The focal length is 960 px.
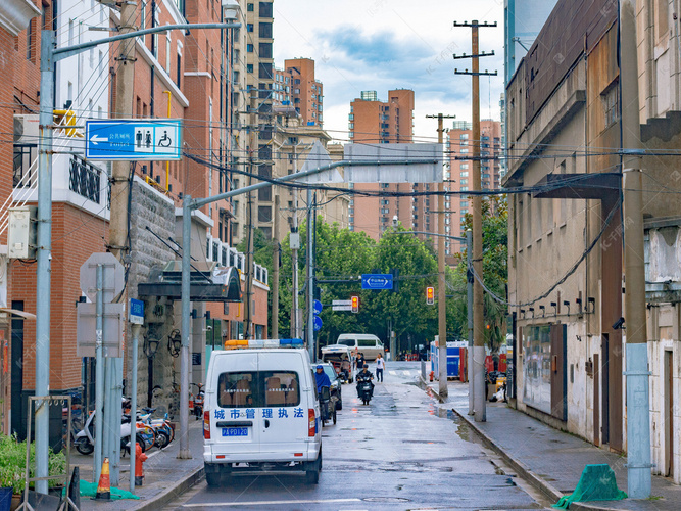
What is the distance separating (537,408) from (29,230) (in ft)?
70.6

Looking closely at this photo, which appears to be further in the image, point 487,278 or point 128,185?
point 487,278

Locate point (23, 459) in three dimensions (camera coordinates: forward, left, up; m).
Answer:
(12.94, 4.25, -2.74)

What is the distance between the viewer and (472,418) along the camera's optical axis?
104ft

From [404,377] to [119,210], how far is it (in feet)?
169

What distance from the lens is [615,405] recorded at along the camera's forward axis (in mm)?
20897

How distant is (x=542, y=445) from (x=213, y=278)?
1125 cm

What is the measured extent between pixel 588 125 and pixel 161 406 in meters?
15.9

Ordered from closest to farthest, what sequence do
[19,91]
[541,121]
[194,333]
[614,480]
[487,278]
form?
[614,480] < [19,91] < [541,121] < [194,333] < [487,278]

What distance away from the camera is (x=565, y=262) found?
27204 mm

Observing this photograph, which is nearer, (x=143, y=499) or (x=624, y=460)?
(x=143, y=499)

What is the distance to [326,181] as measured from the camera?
1973 cm

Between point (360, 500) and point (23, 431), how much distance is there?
9197mm

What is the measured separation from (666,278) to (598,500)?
3835 mm

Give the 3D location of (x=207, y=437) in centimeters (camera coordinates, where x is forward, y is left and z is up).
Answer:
(1664, 230, -316)

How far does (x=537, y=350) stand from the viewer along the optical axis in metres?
31.7

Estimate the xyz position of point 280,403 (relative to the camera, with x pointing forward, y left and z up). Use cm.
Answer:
(1665, 105, -256)

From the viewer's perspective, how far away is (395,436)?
26.4 m

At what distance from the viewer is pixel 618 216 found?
67.6 ft

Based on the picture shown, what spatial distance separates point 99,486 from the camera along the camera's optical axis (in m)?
14.2

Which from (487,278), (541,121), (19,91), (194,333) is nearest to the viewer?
(19,91)

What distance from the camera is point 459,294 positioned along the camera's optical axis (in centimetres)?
5941

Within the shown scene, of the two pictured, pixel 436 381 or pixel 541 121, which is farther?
pixel 436 381
